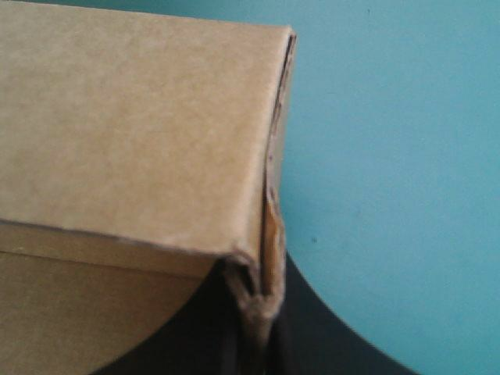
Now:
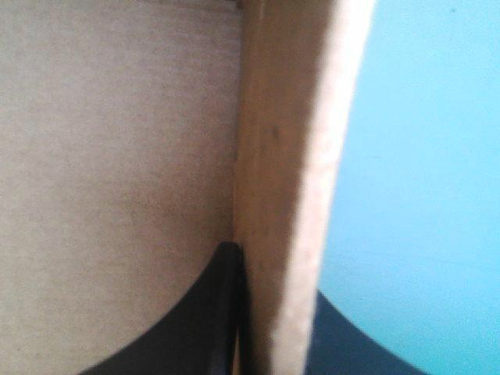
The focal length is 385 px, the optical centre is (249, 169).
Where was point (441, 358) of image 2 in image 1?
[392, 228]
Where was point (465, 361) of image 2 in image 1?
[410, 231]
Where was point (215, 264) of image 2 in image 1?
on the gripper
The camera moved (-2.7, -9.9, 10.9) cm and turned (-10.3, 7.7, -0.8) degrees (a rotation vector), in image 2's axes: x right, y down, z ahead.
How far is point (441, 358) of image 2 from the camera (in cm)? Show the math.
In image 1: (392, 228)
Lens distortion: small
With the camera's turn undone = (392, 228) rotated by (10.3, -7.7, 0.8) degrees = (334, 159)
Parallax in y = 159 - 358 = -199 px
Pixels from centre = 159 - 169 = -10 px
Depth = (focal length * move down - pixels from centre * move ahead) / parallax = (385 * (-9.9) - (-10) * 10.9) / (-199) = (-3811.5 - (-109)) / (-199) = -3702.5 / (-199) = 18.6 cm
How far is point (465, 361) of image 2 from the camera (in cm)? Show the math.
In image 1: (410, 231)
Lens distortion: small
With the camera's turn undone = (410, 231) rotated by (10.3, -7.7, 0.8) degrees = (350, 162)
Parallax in y = 162 - 361 = -199 px
Pixels from centre = 162 - 169 = -7 px
Depth = (focal length * move down - pixels from centre * move ahead) / parallax = (385 * (-9.9) - (-7) * 10.9) / (-199) = (-3811.5 - (-76.3)) / (-199) = -3735.2 / (-199) = 18.8 cm
